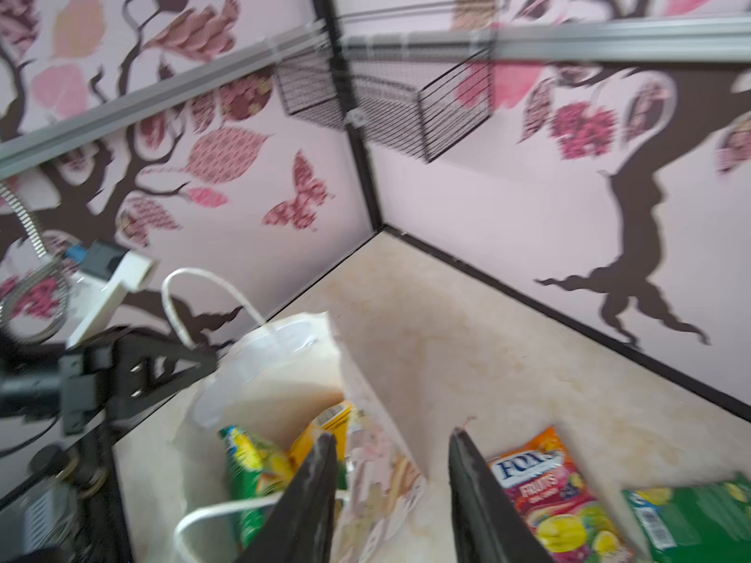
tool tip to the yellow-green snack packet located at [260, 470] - 9.8 inches.
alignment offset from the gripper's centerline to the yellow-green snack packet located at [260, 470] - 4.7 inches to the left, 7.3 inches down.
